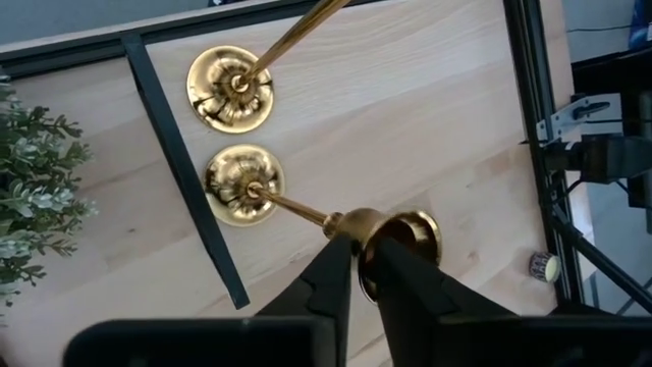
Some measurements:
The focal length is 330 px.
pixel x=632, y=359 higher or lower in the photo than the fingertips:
Lower.
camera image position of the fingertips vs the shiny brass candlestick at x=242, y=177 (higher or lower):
Lower.
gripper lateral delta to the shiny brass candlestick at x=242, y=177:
Left: 8 centimeters.
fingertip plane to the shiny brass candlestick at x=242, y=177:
15 centimeters.
